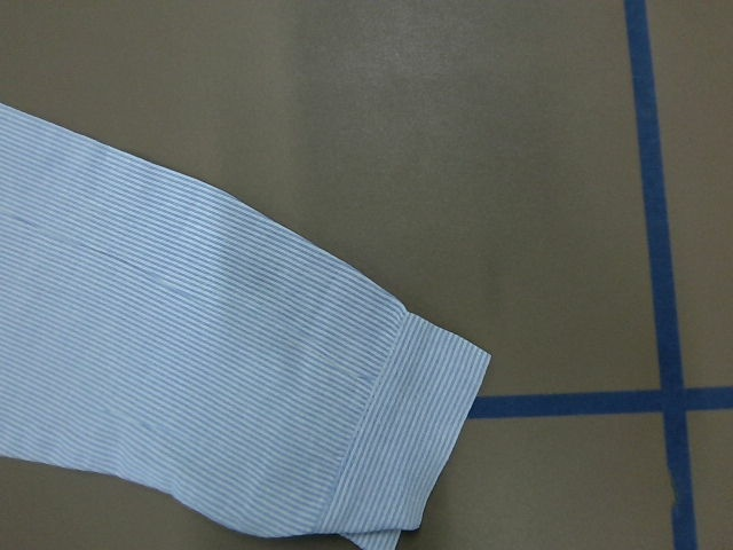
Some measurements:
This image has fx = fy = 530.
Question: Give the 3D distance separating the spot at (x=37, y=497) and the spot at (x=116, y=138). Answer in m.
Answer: roughly 0.18 m

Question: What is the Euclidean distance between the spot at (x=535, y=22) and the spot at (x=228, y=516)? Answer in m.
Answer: roughly 0.27 m

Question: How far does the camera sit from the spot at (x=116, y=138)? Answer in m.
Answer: roughly 0.27 m

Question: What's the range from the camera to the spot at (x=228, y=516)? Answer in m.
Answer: roughly 0.24 m

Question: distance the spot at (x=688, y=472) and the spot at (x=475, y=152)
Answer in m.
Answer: roughly 0.17 m

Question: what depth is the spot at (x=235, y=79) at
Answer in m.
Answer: roughly 0.27 m

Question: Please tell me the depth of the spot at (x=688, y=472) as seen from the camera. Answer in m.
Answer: roughly 0.23 m

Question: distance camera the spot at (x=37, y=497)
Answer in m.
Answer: roughly 0.26 m

